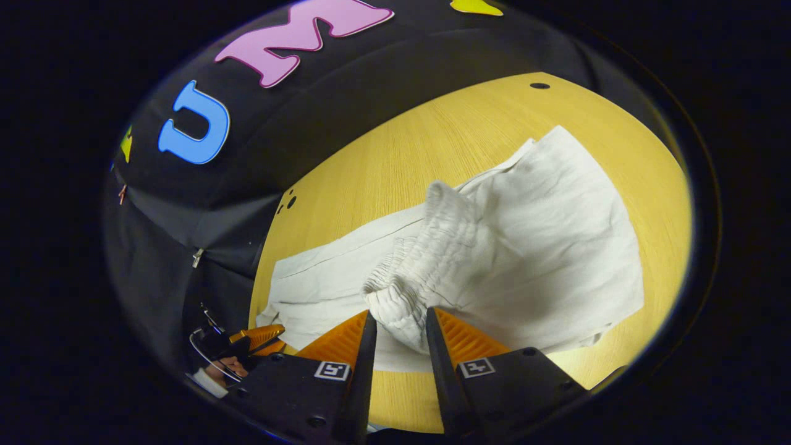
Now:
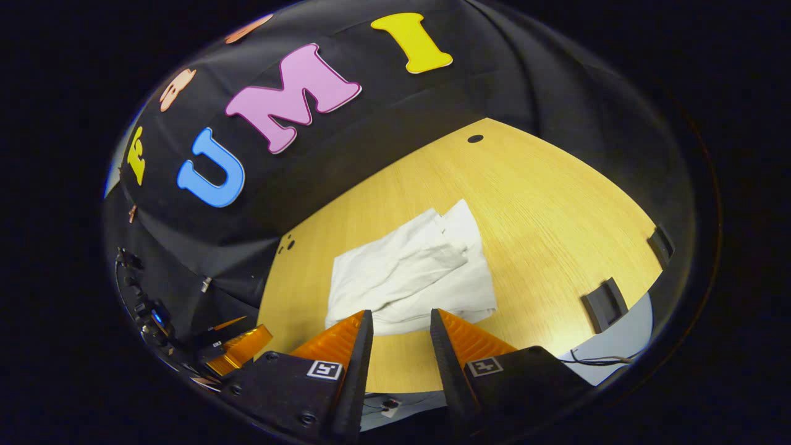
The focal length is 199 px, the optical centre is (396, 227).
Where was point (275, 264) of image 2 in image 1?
[273, 227]
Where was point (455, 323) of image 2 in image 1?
on the gripper
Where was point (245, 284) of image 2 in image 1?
[241, 253]
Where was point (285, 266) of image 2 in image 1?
[285, 229]
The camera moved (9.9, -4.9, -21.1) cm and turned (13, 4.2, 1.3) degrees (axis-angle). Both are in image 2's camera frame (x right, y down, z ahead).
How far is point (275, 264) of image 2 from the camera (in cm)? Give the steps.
Same point in image 1: (273, 227)
Lens distortion: too large to triangulate
Estimated depth ≈ 71.7 cm
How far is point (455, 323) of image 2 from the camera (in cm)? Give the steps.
Same point in image 1: it moves with the camera, so can't triangulate
Estimated depth ≈ 11.6 cm
